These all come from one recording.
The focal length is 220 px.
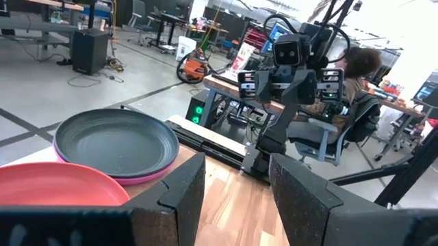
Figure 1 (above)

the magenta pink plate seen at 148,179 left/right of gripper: Left.
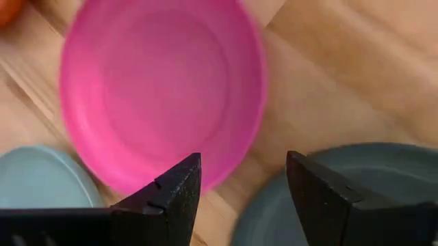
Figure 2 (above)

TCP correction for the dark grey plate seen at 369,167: Right: 9 centimetres; down: 2 centimetres.
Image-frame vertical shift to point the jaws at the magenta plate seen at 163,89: Up.
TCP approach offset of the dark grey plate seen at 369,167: 3 centimetres.
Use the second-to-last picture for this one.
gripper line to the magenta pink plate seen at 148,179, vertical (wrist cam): Down: 14 centimetres.
